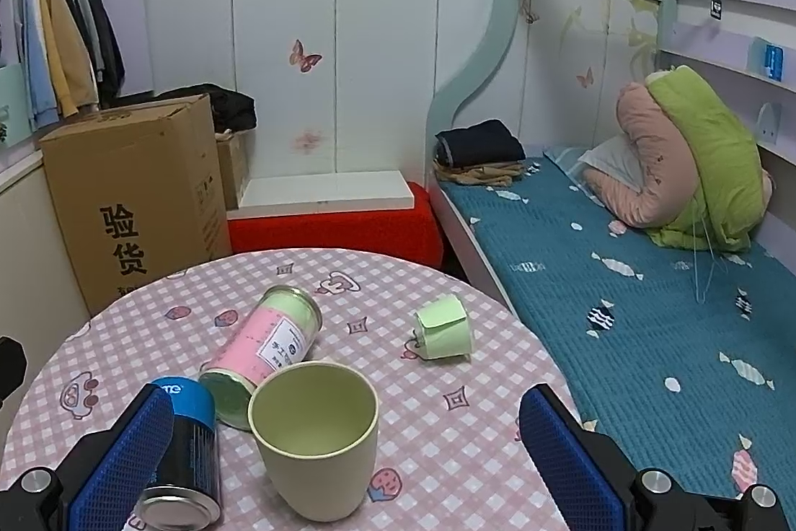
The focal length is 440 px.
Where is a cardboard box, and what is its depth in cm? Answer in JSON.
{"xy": [231, 145], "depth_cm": 149.3}
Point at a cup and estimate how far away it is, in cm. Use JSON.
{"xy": [315, 412], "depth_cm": 30.4}
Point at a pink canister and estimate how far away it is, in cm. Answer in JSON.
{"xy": [275, 338], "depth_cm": 38.2}
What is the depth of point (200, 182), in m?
1.212
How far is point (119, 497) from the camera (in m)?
0.077
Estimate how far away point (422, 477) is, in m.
0.322
